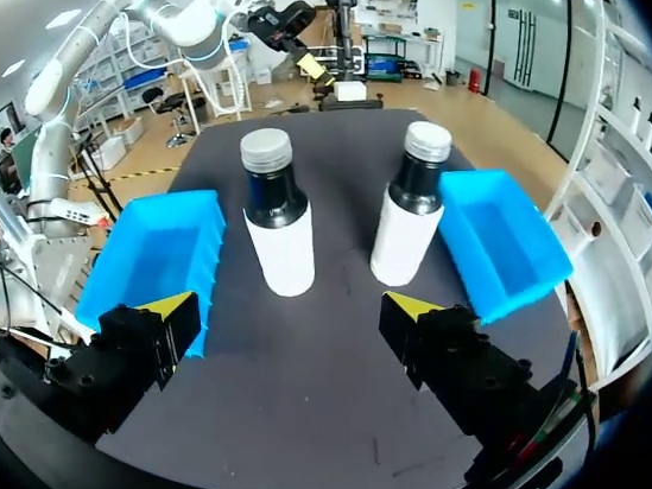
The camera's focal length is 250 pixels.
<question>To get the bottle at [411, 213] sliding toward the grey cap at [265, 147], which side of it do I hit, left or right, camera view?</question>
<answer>right</answer>
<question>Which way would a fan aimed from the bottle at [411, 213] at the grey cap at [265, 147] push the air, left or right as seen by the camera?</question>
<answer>left</answer>
